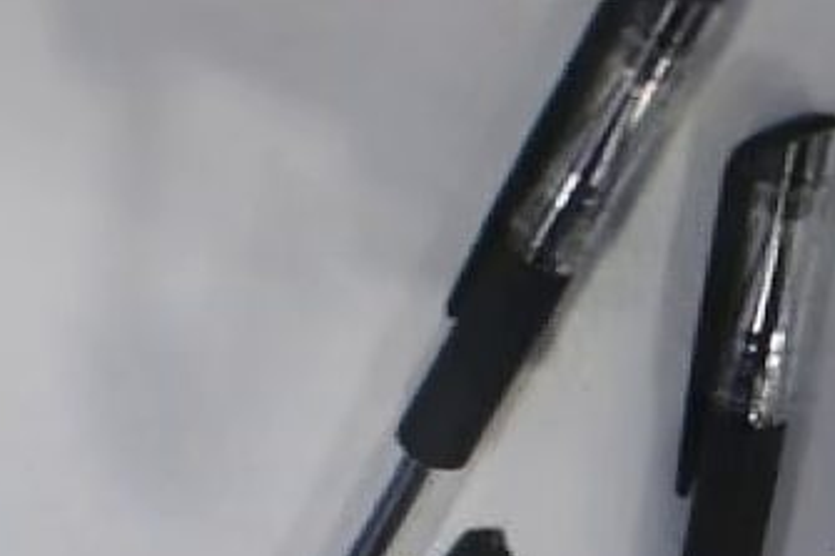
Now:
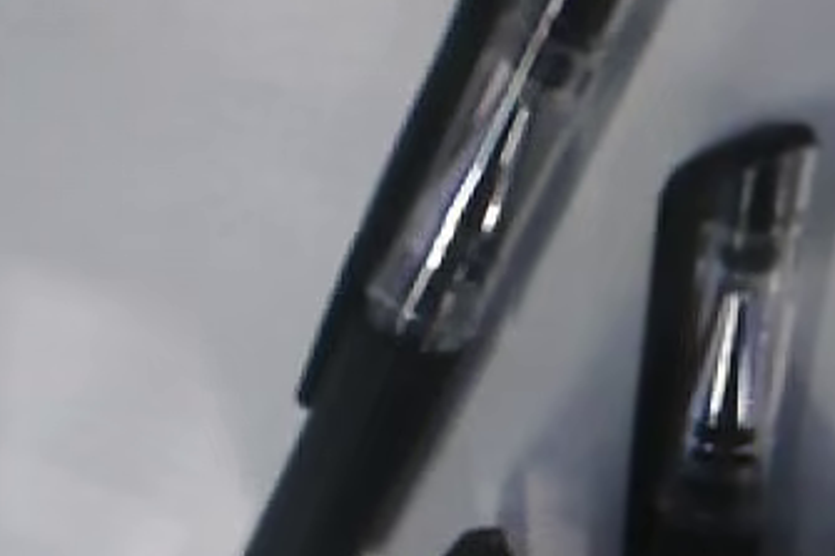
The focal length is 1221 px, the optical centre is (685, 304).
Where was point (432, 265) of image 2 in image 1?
[559, 206]
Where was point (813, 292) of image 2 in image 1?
[833, 241]
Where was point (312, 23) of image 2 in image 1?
[478, 29]
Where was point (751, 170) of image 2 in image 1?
[794, 144]
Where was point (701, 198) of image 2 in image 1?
[757, 163]
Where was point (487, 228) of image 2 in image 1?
[600, 183]
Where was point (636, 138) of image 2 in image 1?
[710, 121]
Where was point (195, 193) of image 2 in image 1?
[381, 150]
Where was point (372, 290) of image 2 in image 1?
[513, 222]
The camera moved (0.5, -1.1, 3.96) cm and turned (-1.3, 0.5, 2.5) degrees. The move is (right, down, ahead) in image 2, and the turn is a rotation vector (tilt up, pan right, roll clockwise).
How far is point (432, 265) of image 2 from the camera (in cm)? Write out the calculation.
In image 1: (559, 206)
Lens distortion: small
With the camera's turn undone = (559, 206) rotated by (1.3, -0.5, -2.5) degrees = (543, 184)
Shift in x = 543 − 432 = 111 px
Pixels from centre = 543 − 685 = -142 px
Depth = (focal length × move right − pixels from centre × move ahead) / shift = (1221 × 0.5 − (-142) × 3.96) / 111 = (610.5 − (-562.32)) / 111 = 1172.82 / 111 = 10.6 cm
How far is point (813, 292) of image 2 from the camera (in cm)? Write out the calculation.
In image 1: (833, 241)
Lens distortion: small
With the camera's turn undone = (833, 241) rotated by (1.3, -0.5, -2.5) degrees = (819, 207)
Shift in y = 207 − 292 = -85 px
Pixels from centre = 207 − 304 = -97 px
Depth = (focal length × move down − pixels from centre × move ahead) / shift = (1221 × (-1.1) − (-97) × 3.96) / (-85) = (-1343.1 − (-384.12)) / (-85) = -958.98 / (-85) = 11.3 cm
